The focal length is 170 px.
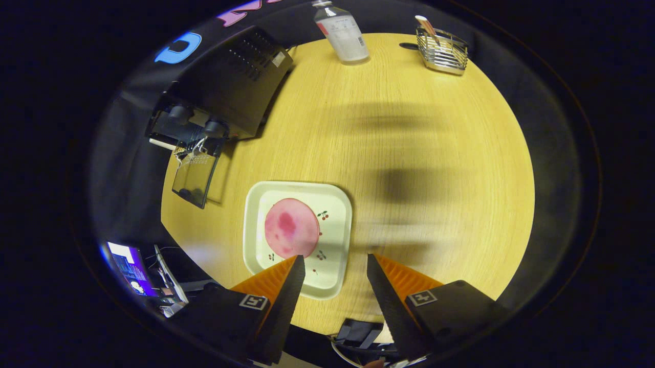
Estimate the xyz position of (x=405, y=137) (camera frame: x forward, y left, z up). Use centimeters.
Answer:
(16.9, -8.4, 7.0)

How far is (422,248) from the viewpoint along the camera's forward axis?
0.479 feet

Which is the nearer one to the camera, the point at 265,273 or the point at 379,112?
the point at 265,273

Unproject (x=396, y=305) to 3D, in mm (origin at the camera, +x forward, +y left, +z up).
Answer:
(65, -35, -72)

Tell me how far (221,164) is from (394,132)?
327mm

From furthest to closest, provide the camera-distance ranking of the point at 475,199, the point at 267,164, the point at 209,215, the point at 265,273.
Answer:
the point at 209,215, the point at 267,164, the point at 475,199, the point at 265,273

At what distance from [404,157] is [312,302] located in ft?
0.792

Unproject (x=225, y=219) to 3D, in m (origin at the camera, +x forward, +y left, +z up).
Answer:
(0.264, 0.198, -0.061)

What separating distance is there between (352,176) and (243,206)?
0.603ft

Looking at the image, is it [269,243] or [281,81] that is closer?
[269,243]

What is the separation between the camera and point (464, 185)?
138mm

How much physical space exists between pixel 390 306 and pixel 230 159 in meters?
0.348

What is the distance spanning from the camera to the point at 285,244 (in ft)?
0.655

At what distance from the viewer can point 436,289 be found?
0.209 feet

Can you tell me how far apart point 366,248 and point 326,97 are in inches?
9.58

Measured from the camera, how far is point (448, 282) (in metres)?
0.124

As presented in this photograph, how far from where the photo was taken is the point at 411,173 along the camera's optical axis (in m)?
0.163

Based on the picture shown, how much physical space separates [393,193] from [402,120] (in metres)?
0.103

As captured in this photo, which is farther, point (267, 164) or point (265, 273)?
point (267, 164)

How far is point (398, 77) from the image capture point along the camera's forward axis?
7.08 inches

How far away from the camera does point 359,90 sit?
199 millimetres

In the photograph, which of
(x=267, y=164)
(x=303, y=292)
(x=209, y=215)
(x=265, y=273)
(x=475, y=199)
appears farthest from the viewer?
(x=209, y=215)

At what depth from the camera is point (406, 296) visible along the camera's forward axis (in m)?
0.068
